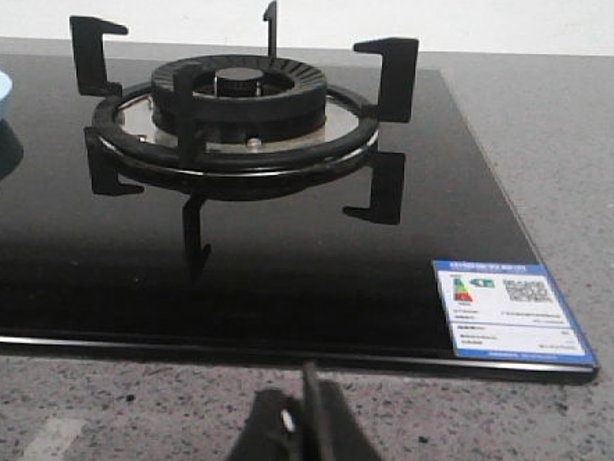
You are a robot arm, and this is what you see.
Say which is more distant from the camera: pixel <200, 165> or pixel <34, 360>.
(a) pixel <34, 360>
(b) pixel <200, 165>
=> (b) pixel <200, 165>
Calculate the distance from pixel <200, 165> to pixel <538, 343>.
(a) 16.2 inches
(b) 33.3 inches
(c) 3.8 inches
(d) 7.8 inches
=> (d) 7.8 inches
depth of pixel <538, 343>
(a) 2.7 inches
(b) 9.5 inches
(c) 17.6 inches
(d) 5.1 inches
=> (b) 9.5 inches
Tell me the distance between pixel <541, 264> and pixel <113, 106>.
(a) 15.7 inches
(b) 7.7 inches
(c) 5.4 inches
(d) 11.0 inches
=> (d) 11.0 inches
Is it the case that pixel <113, 106> lies farther from the camera than pixel <541, 264>?
(a) Yes
(b) No
=> (a) Yes
For my depth test, please say which of pixel <134, 353> and pixel <570, 220> is the farther object.
(a) pixel <570, 220>
(b) pixel <134, 353>
=> (a) pixel <570, 220>
